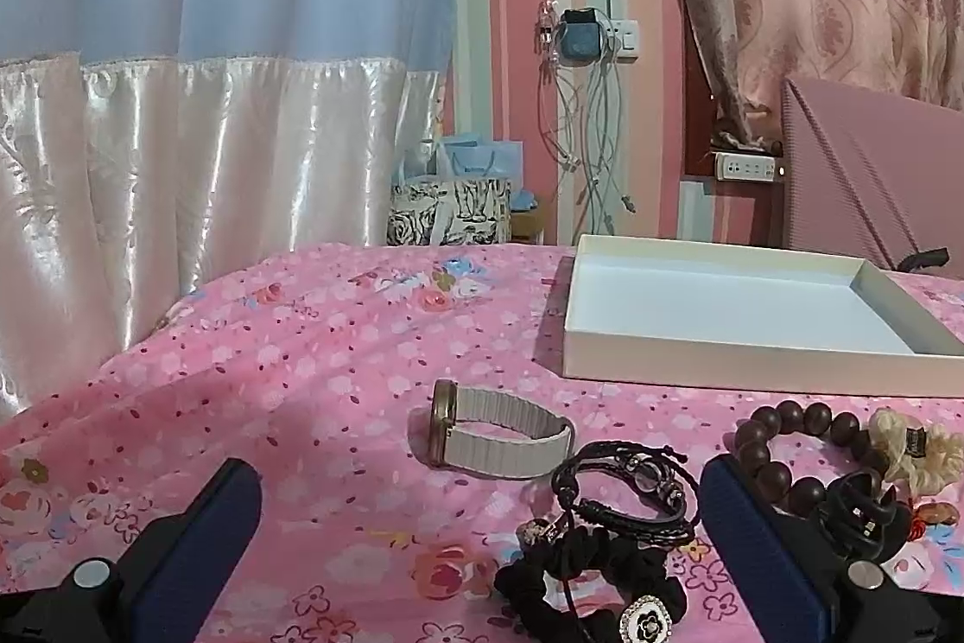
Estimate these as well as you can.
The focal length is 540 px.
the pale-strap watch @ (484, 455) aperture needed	3 inches.
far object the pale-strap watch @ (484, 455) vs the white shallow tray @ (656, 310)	The white shallow tray.
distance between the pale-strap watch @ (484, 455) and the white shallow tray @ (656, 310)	10 inches.
